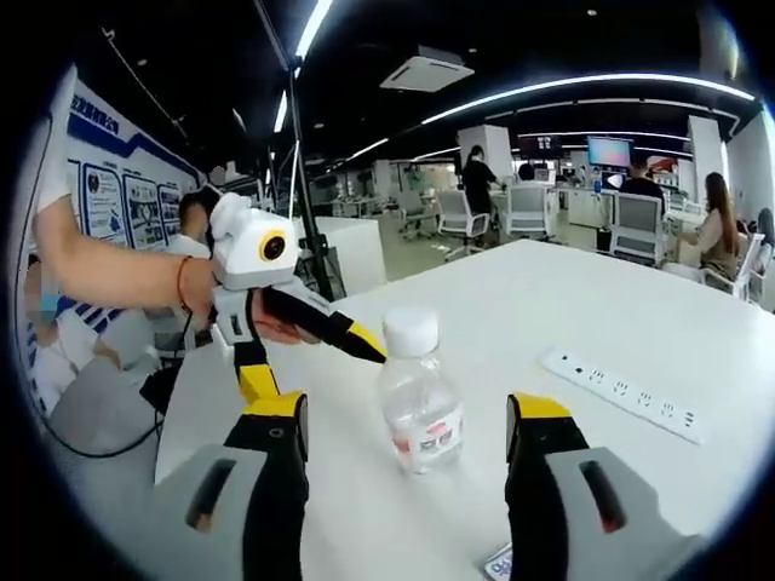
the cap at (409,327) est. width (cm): 3.0
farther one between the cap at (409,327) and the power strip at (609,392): power strip
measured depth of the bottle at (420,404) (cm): 13.7
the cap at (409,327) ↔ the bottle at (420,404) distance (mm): 49
